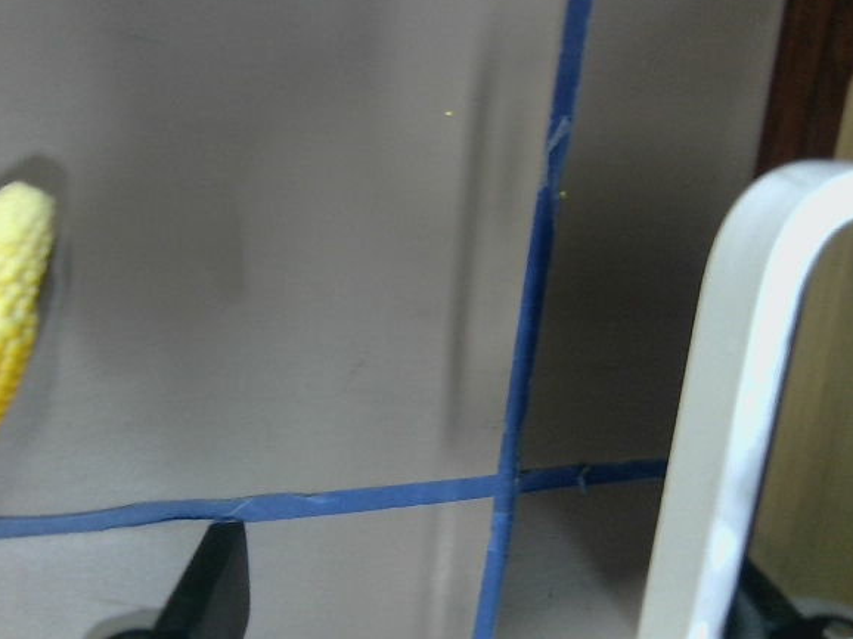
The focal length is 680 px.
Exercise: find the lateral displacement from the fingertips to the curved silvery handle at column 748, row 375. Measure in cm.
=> right by 6.0
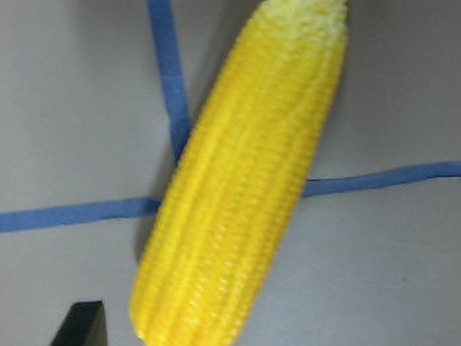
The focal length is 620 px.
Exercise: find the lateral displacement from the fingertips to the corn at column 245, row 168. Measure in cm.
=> left by 1.2
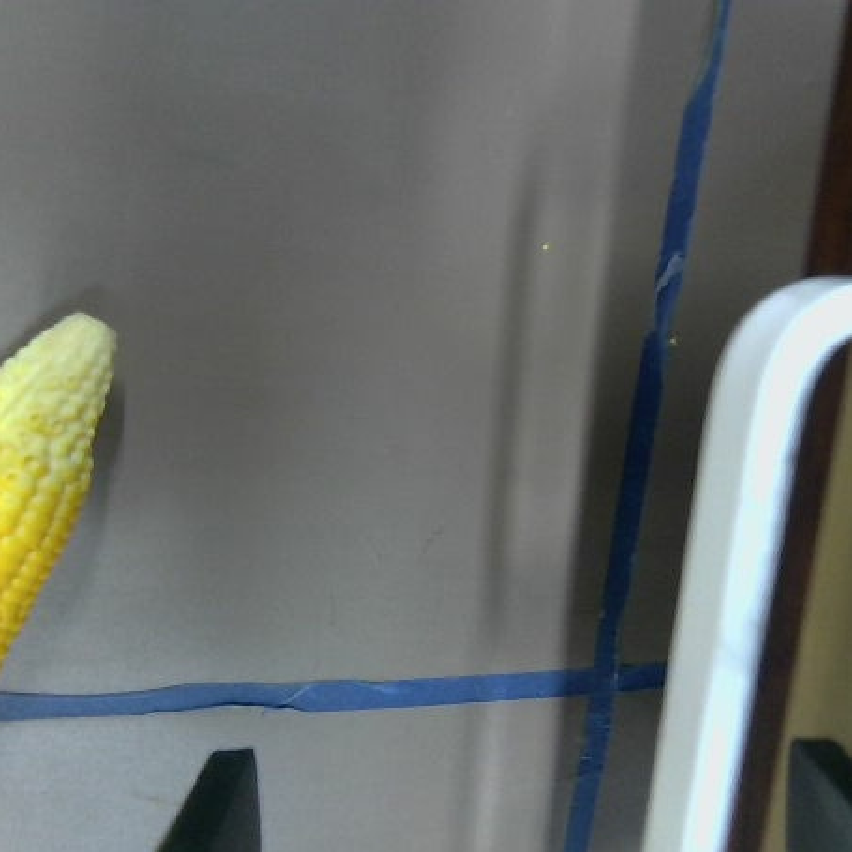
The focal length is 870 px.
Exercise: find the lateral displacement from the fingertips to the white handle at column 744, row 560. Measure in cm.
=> right by 3.3
